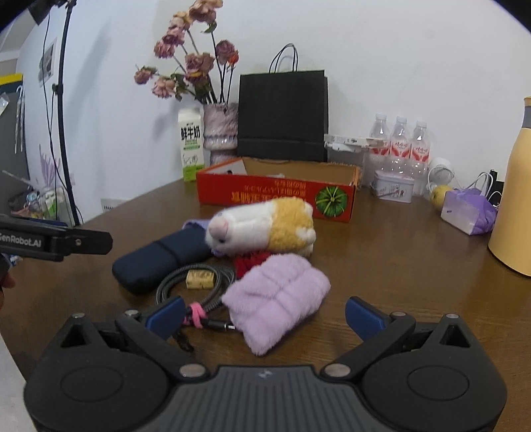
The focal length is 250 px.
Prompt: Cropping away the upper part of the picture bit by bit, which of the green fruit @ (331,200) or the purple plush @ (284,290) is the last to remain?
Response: The purple plush.

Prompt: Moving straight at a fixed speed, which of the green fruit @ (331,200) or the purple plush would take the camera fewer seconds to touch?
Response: The purple plush.

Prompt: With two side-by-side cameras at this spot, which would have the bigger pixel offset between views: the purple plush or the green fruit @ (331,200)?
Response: The purple plush.

